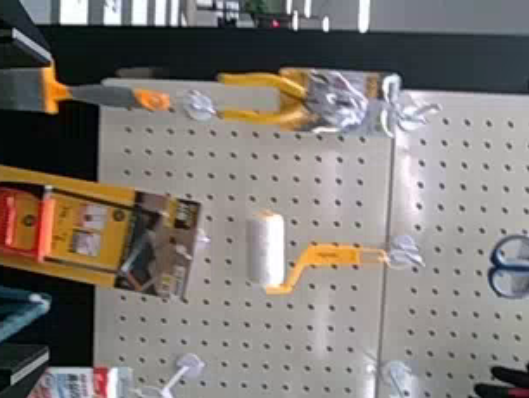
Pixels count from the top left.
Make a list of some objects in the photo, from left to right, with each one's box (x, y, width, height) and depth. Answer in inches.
1. metal pegboard hook: [182, 90, 36, 31]; 19.5 in
2. yellow handled pliers: [218, 69, 97, 61]; 16.3 in
3. paint roller: [247, 211, 142, 83]; 15.9 in
4. metal pegboard hook: [387, 235, 38, 35]; 19.9 in
5. metal pegboard hook: [398, 104, 43, 28]; 19.7 in

